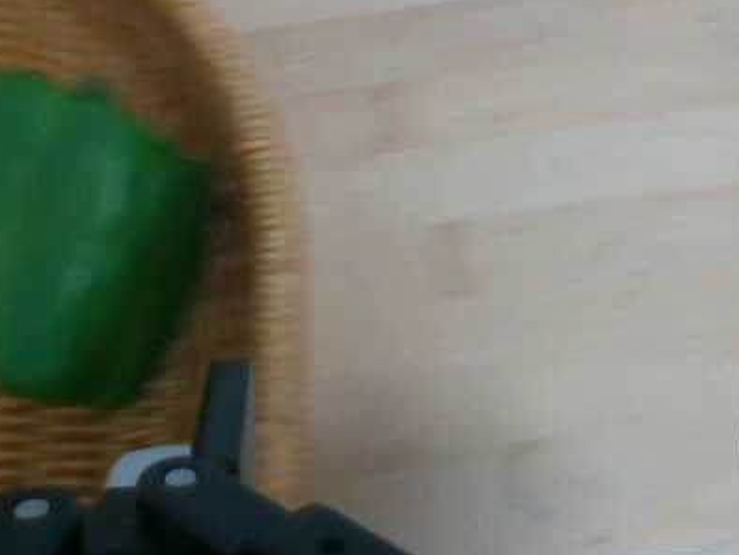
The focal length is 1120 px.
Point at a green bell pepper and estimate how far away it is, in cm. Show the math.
Pixel: (54, 239)
Endpoints: (8, 394), (102, 84)
Span in pixels = sqrt((102 - 8)**2 + (394 - 84)**2) = 324 px
Real span ~ 8.0 cm
Depth = focal length * real span / span in pixels = 1120 * 8.0 / 324 = 27.7 cm
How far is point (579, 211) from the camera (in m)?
0.33
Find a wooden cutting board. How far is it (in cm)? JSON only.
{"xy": [576, 168], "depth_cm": 33.3}
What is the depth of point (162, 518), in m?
0.13
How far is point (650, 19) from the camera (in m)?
0.34
